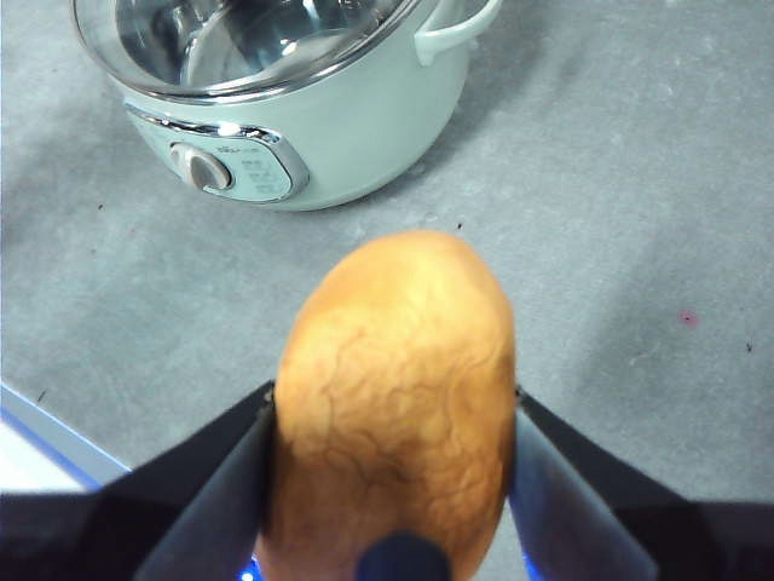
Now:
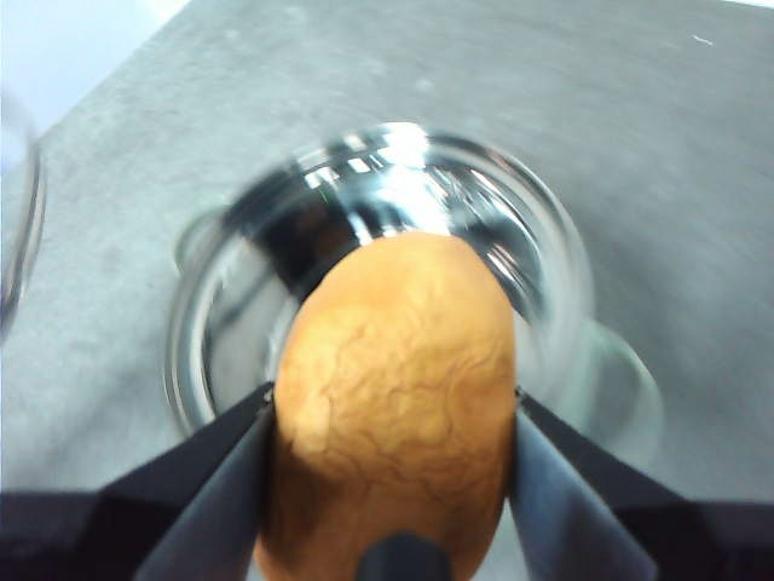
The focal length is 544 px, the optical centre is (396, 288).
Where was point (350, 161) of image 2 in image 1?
out of view
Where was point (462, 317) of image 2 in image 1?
moved
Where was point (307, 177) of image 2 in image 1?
out of view
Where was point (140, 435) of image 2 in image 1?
[70, 188]
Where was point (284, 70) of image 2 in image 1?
out of view
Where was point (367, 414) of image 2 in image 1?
moved
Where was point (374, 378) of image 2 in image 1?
moved
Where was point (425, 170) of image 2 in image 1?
out of view
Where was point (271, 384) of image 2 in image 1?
on the gripper
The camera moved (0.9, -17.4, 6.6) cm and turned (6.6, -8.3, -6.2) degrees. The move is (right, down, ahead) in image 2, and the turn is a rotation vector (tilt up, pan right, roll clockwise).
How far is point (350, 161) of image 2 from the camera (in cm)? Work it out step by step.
Same point in image 1: out of view, so can't triangulate
Estimated depth: about 34.8 cm
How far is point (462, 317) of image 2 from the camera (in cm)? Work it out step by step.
Same point in image 1: it moved, so can't triangulate
Estimated depth: about 10.3 cm
